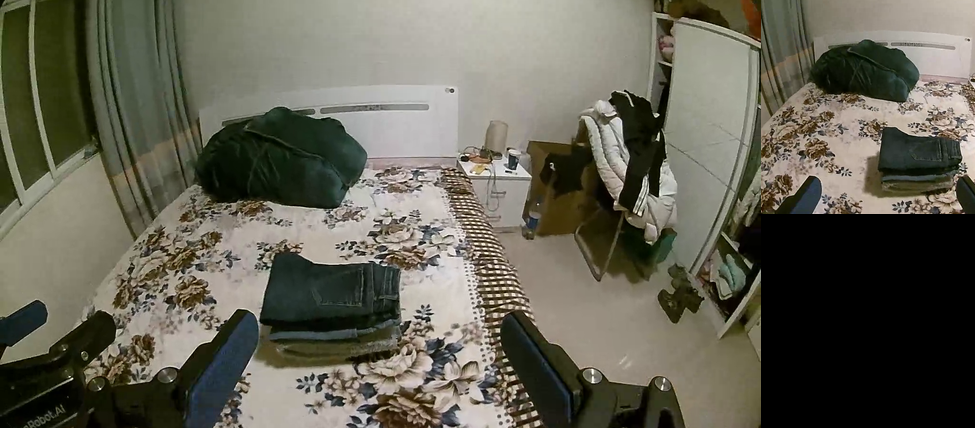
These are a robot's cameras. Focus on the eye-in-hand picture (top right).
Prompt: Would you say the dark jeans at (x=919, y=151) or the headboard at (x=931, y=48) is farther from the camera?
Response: headboard

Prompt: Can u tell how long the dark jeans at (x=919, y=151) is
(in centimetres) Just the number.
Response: 32.3

